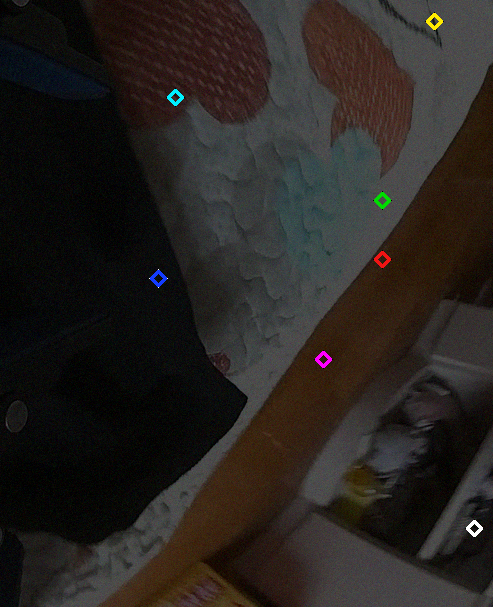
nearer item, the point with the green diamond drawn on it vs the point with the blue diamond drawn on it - the point with the blue diamond drawn on it
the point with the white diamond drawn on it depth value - 38.3 inches
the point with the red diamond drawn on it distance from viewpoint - 50.5 inches
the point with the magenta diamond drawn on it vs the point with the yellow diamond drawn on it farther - the point with the magenta diamond drawn on it
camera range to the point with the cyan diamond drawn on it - 6.4 inches
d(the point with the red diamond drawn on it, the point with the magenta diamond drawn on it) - 14.0 inches
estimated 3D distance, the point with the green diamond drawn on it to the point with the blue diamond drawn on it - 6.9 inches
